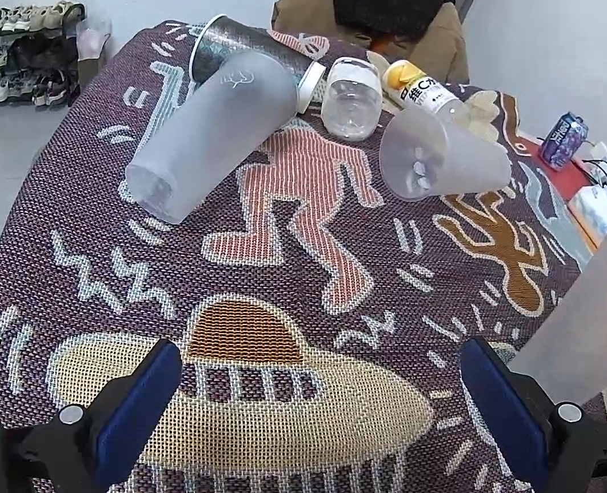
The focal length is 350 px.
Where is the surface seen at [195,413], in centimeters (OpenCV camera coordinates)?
(-5.9, 9.0, 16.8)

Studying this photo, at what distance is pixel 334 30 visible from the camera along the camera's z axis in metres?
0.891

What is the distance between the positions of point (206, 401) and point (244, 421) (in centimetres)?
2.3

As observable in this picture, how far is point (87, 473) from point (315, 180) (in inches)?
11.34

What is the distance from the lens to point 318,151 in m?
0.341

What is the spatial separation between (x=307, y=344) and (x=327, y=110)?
0.245 meters

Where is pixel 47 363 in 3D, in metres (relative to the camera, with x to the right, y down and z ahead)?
(-0.143, 0.065, 0.149)

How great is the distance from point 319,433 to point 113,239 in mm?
183

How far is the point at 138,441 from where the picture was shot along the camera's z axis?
7.7cm

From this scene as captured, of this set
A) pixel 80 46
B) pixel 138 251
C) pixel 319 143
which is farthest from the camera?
pixel 80 46

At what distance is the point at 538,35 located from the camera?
99.5cm

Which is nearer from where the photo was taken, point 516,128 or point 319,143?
point 319,143

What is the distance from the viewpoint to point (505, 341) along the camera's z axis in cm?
25.4

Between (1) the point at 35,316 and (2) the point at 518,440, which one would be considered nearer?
(2) the point at 518,440

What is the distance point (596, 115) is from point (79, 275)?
1.342m

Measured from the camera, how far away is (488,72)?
1323mm

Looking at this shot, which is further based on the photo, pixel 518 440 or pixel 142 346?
pixel 142 346

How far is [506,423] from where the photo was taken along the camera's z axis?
7.4 cm

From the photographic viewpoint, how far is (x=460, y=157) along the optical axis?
28.5cm

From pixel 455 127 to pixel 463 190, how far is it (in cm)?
8.0

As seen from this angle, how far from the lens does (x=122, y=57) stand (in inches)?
13.44

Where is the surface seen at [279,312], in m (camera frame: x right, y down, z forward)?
(-0.015, 0.042, 0.221)

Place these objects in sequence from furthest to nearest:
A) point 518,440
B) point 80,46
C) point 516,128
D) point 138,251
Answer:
point 80,46 → point 516,128 → point 138,251 → point 518,440
